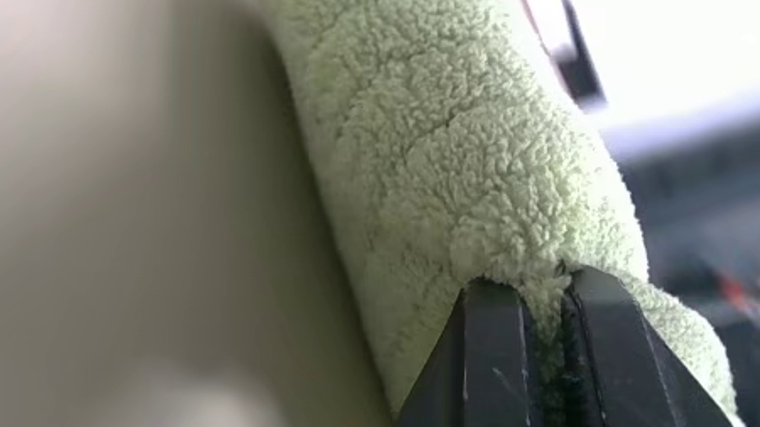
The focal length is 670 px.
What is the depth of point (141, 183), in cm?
8.7
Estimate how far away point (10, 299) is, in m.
0.07
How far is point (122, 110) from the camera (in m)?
0.09
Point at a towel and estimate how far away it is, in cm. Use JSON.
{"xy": [461, 171], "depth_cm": 9.7}
